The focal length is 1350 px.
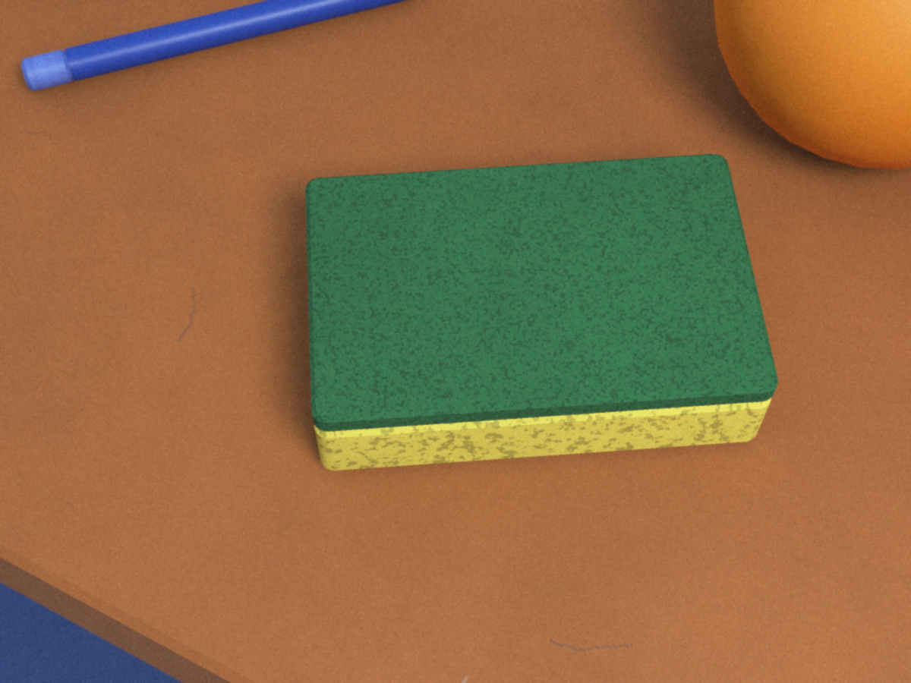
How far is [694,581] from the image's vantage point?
0.934 ft

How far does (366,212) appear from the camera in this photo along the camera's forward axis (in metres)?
0.302

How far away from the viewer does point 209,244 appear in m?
0.329

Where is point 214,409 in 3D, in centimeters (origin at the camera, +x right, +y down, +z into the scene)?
(-5.4, 1.5, 30.5)

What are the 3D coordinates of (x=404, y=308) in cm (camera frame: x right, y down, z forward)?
(-1.1, -0.7, 28.9)

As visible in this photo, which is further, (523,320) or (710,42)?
(710,42)

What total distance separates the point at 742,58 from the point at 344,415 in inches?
4.95

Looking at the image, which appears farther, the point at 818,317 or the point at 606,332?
the point at 818,317

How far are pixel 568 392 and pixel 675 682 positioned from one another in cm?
6.2

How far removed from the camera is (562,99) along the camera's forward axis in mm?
353

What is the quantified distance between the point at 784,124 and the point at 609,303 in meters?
0.067

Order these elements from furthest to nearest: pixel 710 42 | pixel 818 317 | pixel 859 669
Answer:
pixel 710 42 > pixel 818 317 > pixel 859 669

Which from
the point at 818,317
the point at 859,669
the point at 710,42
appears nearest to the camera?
the point at 859,669

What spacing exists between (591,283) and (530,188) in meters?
0.029

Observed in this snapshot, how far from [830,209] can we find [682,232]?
0.183 ft

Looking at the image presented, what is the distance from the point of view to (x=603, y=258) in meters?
0.296

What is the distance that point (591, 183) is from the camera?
1.006 feet

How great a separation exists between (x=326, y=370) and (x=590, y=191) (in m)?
0.074

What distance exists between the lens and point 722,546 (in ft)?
0.947

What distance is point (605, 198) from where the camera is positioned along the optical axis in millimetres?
305

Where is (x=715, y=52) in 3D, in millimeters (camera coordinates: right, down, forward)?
(70, -77, 361)

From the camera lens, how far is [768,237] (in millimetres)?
330
